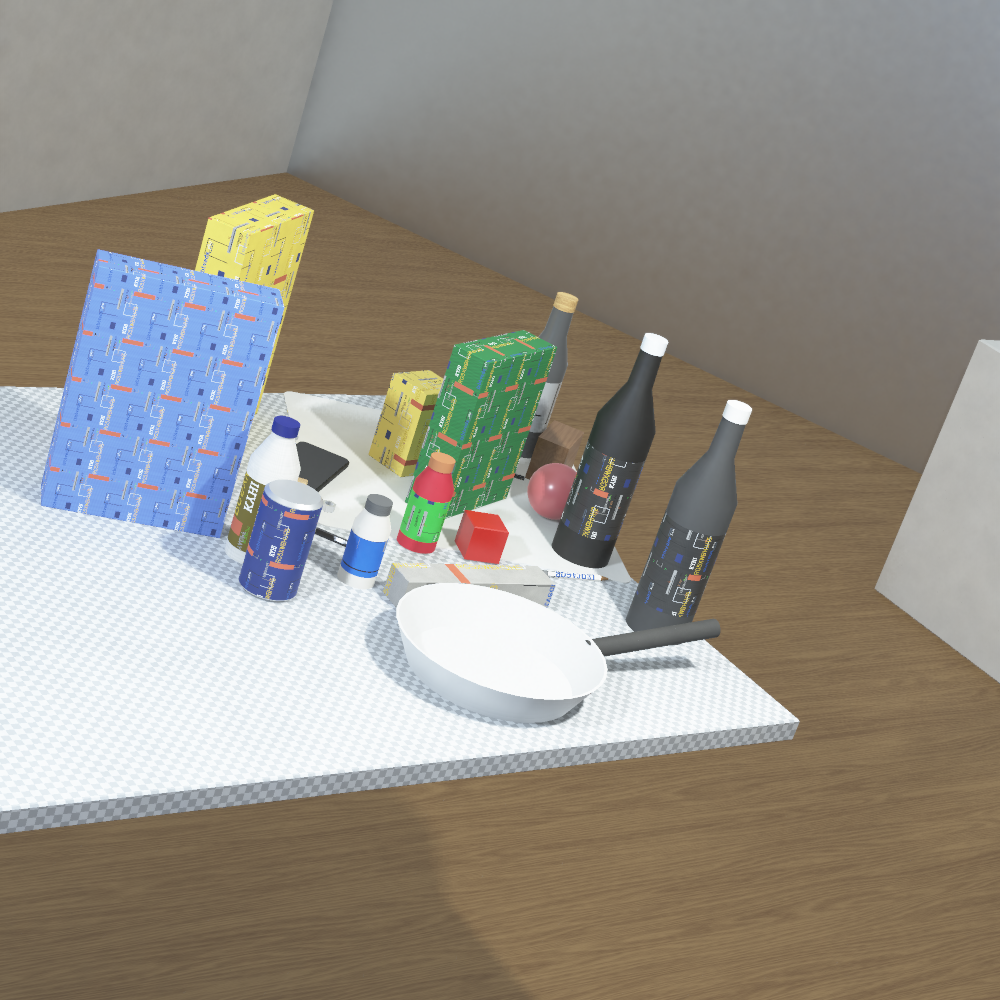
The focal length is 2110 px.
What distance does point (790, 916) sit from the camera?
11.947ft

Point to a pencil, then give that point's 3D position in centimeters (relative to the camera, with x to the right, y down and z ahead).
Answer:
[575, 576], at (9.3, 9.4, 259.5)

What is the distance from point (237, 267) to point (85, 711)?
70.8 cm

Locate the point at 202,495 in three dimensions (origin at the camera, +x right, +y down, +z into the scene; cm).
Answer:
(-33.5, -0.5, 237.8)

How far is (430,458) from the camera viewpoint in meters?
2.503

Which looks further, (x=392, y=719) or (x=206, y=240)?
(x=206, y=240)

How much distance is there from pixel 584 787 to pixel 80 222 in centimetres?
266.8

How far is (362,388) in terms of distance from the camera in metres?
5.287

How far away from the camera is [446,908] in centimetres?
335.0

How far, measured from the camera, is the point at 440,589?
2.366 metres

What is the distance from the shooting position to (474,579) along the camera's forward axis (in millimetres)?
2418

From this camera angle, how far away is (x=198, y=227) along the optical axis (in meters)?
6.039

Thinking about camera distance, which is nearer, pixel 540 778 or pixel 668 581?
pixel 668 581

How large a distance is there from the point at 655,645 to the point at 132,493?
0.613 m

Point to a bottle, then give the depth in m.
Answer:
(691, 531), 2.451 m

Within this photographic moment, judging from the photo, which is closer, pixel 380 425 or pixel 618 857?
pixel 380 425

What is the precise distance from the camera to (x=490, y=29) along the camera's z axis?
6358 millimetres

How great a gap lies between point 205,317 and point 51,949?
1119mm

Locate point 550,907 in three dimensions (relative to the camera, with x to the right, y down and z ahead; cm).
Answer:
(8.2, 66.5, 344.2)
